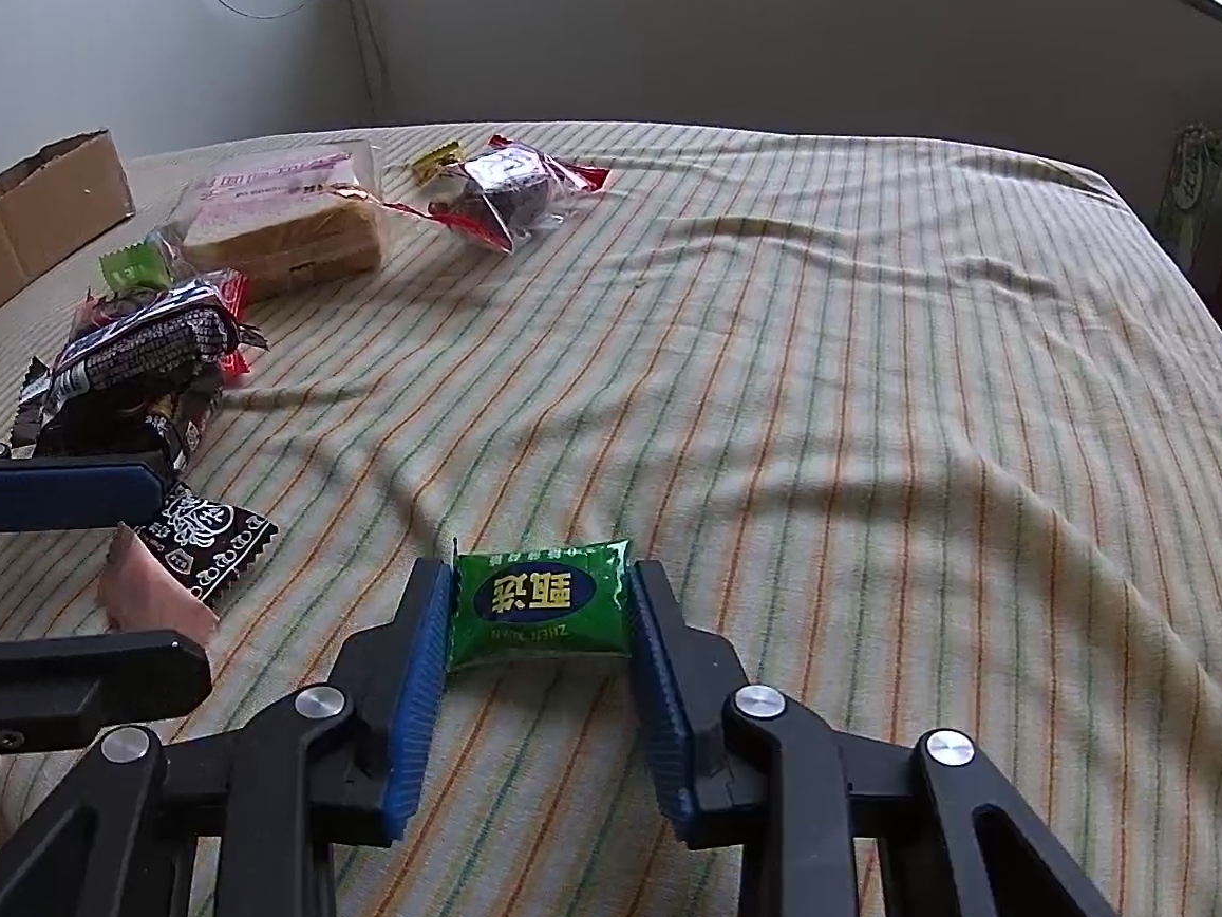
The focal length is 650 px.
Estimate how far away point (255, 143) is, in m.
0.447
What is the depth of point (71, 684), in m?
0.078
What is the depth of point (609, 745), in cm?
10.1
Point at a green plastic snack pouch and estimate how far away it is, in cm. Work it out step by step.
Pixel: (558, 602)
Opposite edges: (533, 551), (542, 655)
Size in pixels = sqrt((542 - 533)^2 + (655 - 551)^2) = 104 px
Actual size: about 1.9 cm
Depth = focal length * actual size / size in pixels = 650 * 1.9 / 104 = 11.9 cm
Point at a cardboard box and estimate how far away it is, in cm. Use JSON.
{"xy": [48, 187], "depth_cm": 30.9}
